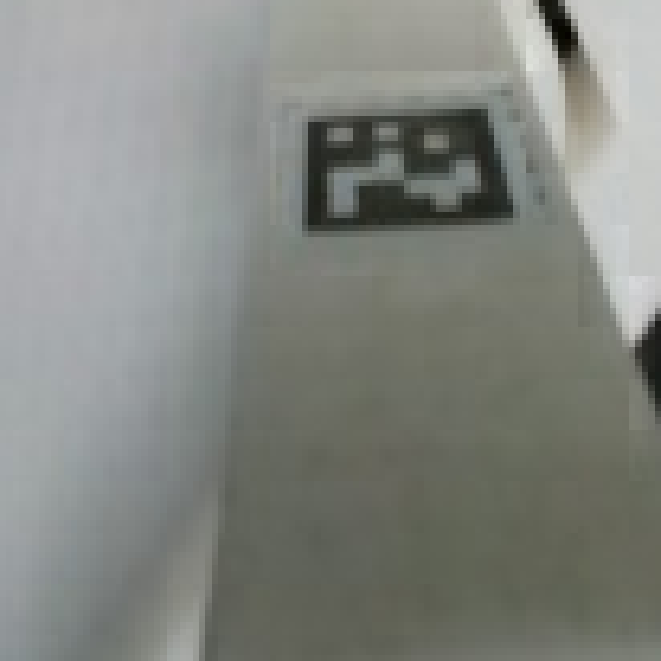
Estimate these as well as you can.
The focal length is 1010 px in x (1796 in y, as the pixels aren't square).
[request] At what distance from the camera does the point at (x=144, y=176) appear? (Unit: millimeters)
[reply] About 191 mm
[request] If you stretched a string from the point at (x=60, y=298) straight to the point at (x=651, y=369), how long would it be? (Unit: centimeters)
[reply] About 11.7 cm
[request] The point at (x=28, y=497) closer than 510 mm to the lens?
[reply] Yes
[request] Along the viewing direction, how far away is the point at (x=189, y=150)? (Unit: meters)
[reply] About 0.190 m
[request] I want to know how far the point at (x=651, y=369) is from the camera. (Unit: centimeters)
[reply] About 20.3 cm
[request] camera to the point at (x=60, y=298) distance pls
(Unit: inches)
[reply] About 7.7 in
